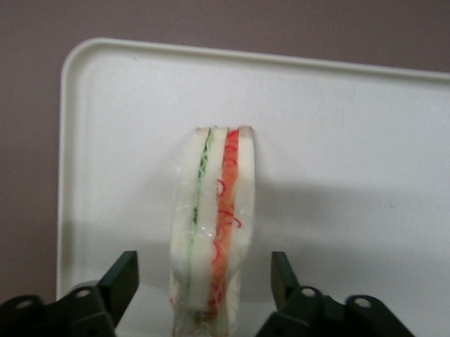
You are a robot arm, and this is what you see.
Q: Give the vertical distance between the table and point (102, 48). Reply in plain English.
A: Its height is 0.0 in.
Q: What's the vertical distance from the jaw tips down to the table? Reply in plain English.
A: I'd estimate 3.0 in.
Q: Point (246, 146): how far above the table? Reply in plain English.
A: It's 1.4 in up.
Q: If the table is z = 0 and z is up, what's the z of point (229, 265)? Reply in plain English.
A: It's 3.3 in up.
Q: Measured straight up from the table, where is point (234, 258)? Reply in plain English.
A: It's 3.2 in up.
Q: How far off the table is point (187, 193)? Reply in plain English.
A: Its height is 2.5 in.
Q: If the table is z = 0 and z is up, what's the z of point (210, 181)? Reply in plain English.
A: Its height is 2.4 in.
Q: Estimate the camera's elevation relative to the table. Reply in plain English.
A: It's 9.1 in up.
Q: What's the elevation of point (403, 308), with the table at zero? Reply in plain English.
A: It's 0.0 in up.
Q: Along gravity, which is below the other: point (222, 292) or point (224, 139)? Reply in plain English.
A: Point (224, 139) is lower.
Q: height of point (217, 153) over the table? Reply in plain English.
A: It's 1.7 in up.
